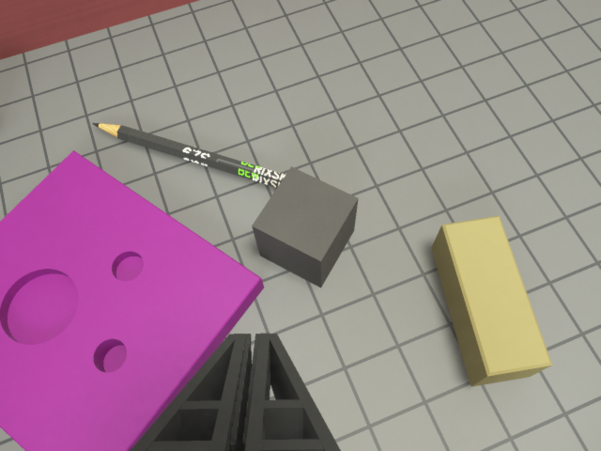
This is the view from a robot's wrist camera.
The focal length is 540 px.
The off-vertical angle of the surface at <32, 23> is 0 deg.
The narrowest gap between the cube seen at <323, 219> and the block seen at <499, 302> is 3.3 cm.
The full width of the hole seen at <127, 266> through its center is 1.3 cm.
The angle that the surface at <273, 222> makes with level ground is 0 deg.
